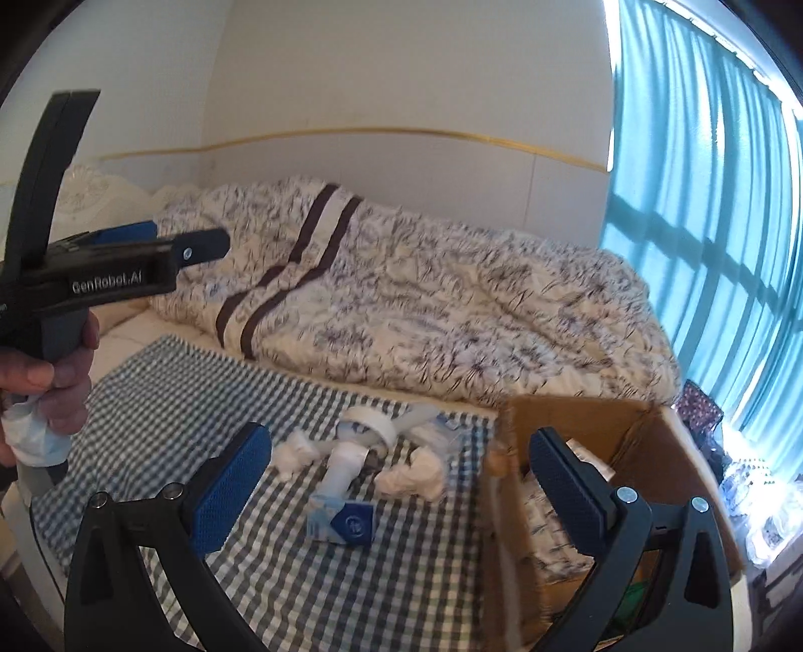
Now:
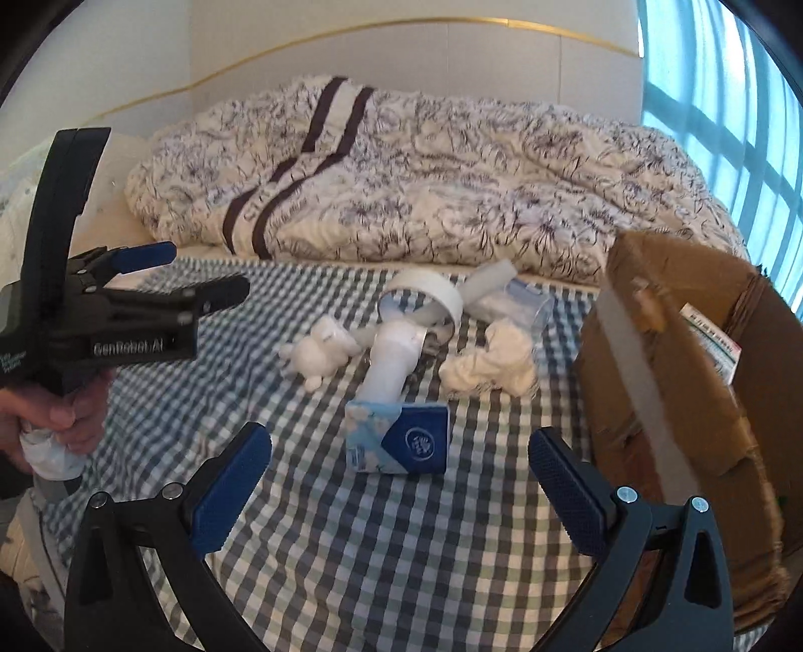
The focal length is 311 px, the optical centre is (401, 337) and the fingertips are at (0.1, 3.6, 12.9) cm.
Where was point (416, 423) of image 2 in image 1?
[353, 513]
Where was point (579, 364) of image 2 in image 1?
[479, 481]
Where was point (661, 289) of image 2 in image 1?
[512, 450]
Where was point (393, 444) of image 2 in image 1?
[337, 525]
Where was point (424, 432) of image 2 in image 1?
[358, 519]
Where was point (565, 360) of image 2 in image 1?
[472, 475]
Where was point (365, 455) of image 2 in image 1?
[319, 529]
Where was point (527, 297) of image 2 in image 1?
[445, 431]
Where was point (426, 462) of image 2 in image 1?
[358, 538]
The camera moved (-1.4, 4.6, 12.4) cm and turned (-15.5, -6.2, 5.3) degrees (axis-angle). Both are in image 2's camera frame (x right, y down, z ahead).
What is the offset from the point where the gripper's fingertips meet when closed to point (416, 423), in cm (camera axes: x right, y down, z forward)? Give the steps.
Match in image 1: (353, 513)
Lens distortion: too large to triangulate
Depth by eye ≈ 20.3 cm
Right of the camera ≈ 1.0 cm
Down from the camera ≈ 5.8 cm
From the fingertips = (right, down, depth) - fingertips = (1.0, 5.8, 20.3) - (0.1, 3.6, 12.9) = (0.9, 2.2, 7.4) cm
Between the fingers? no
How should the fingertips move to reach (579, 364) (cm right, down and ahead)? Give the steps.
Match in image 1: (479, 481)
Lens distortion: too large to triangulate
Depth by eye ≈ 25.2 cm
Right of the camera ≈ 16.5 cm
Down from the camera ≈ 2.6 cm
From the fingertips = (right, down, depth) - fingertips = (16.5, 2.6, 25.2) - (0.1, 3.6, 12.9) = (16.4, -1.0, 12.3) cm
Between the fingers? no
